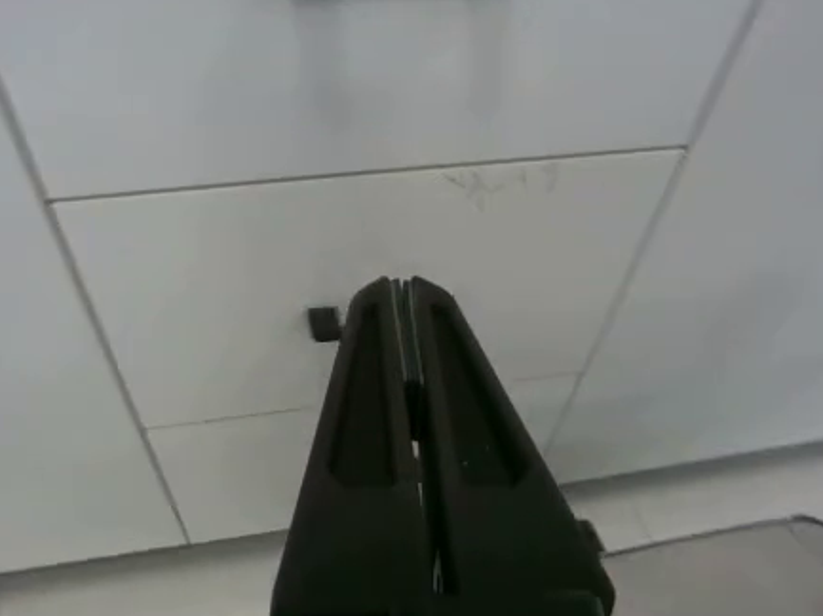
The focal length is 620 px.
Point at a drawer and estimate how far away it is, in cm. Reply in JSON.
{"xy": [185, 86], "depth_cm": 27.3}
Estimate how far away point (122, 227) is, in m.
0.315
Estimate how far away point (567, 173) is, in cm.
35.9
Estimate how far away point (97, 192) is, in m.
0.299
